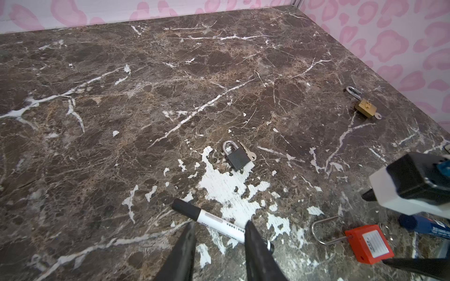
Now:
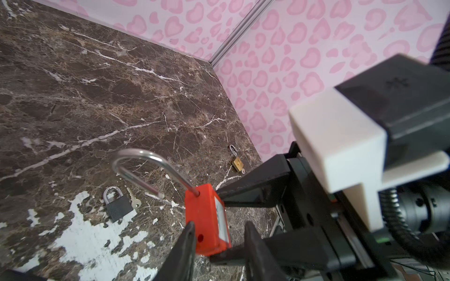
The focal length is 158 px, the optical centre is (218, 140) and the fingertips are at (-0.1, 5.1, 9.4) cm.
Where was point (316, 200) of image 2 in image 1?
out of view
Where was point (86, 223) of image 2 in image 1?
[215, 171]
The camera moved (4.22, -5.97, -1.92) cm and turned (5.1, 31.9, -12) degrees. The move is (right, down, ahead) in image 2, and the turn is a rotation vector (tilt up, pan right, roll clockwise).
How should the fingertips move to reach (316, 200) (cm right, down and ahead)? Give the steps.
Match in image 1: out of view, so can't triangulate
Estimated depth ≈ 10.9 cm
Right of the camera ≈ 6.8 cm
Down from the camera ≈ 3.9 cm
From the fingertips = (right, down, depth) − fingertips = (6.8, 3.9, 10.9) − (-0.1, 5.1, 9.4) = (6.9, -1.2, 1.5) cm
Is that point where the fingertips would close? no
